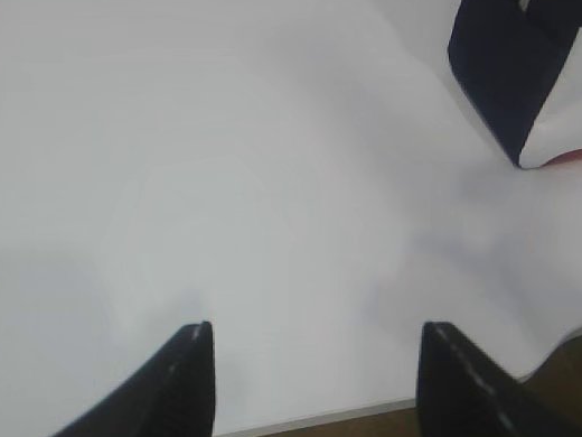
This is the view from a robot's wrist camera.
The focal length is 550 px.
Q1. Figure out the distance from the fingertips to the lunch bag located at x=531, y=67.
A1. about 335 mm

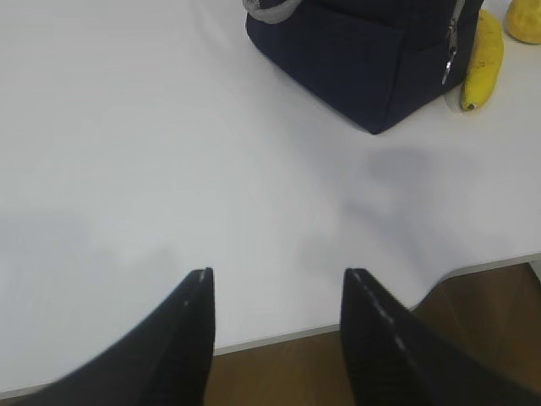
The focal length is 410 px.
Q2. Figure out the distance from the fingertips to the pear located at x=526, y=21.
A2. about 429 mm

